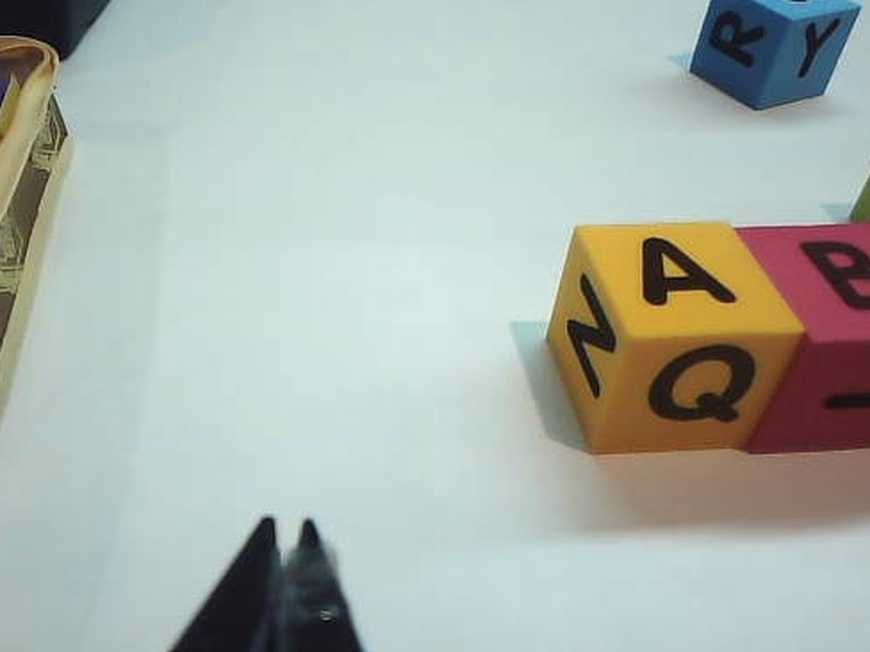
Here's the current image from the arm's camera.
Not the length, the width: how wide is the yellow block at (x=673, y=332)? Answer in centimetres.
8 cm

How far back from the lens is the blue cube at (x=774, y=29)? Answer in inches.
16 in

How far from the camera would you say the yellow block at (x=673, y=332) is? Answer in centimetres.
22 cm

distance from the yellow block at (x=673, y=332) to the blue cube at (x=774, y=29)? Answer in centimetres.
25 cm

